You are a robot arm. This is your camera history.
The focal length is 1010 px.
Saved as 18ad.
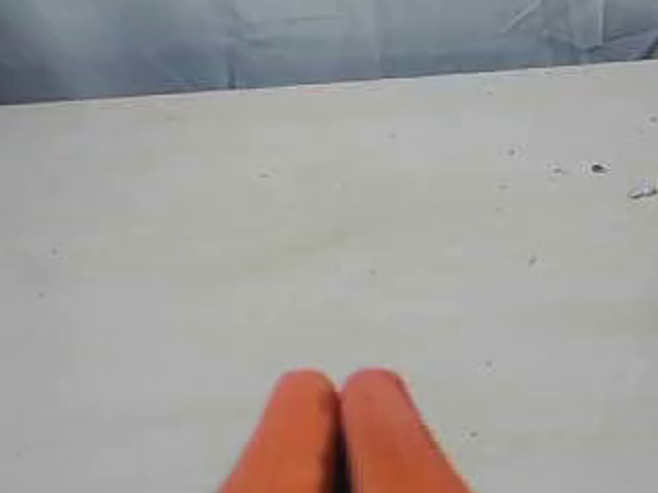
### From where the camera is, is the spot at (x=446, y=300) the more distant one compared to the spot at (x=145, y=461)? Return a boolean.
true

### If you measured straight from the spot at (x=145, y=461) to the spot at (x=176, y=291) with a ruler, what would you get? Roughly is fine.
4 inches

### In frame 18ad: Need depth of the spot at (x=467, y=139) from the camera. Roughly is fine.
24 inches

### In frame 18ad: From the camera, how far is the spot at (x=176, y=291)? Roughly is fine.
19 inches

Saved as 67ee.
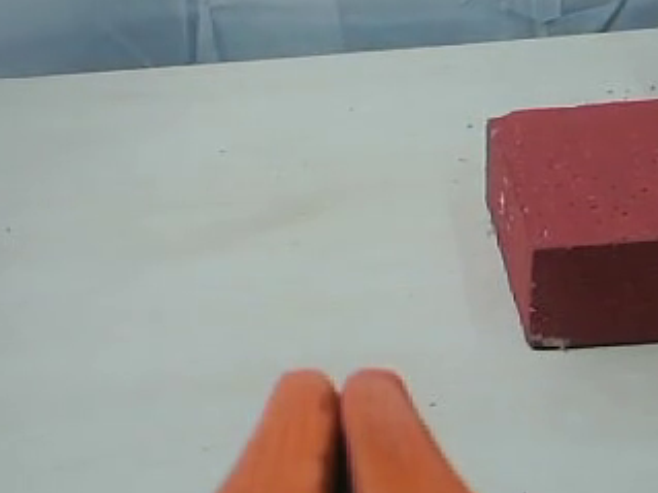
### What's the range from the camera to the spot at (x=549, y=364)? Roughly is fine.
16 inches

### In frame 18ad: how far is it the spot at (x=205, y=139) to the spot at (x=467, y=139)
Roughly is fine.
6 inches

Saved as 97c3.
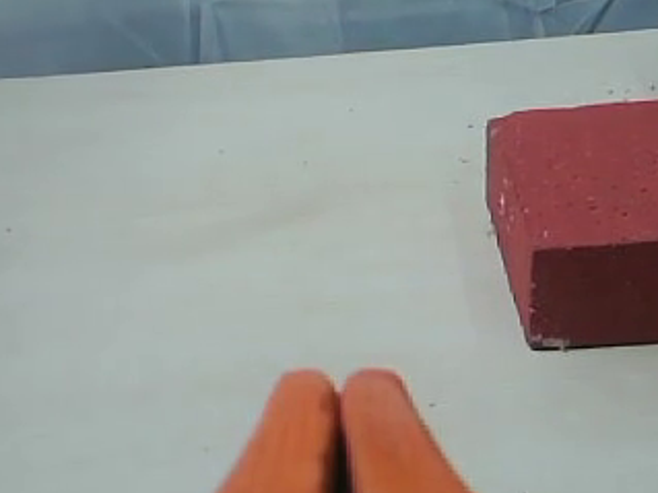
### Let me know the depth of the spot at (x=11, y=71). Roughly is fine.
30 inches

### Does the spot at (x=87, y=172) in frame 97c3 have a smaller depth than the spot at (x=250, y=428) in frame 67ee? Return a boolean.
false

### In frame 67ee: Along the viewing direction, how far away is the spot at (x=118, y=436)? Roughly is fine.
16 inches

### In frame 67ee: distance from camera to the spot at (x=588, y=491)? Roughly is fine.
14 inches

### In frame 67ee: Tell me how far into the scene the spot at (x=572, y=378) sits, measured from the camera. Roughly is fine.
16 inches

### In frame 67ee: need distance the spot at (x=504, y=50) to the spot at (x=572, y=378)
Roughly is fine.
13 inches

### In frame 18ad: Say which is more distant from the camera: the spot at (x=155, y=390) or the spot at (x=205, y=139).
the spot at (x=205, y=139)

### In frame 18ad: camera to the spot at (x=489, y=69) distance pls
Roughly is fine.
29 inches

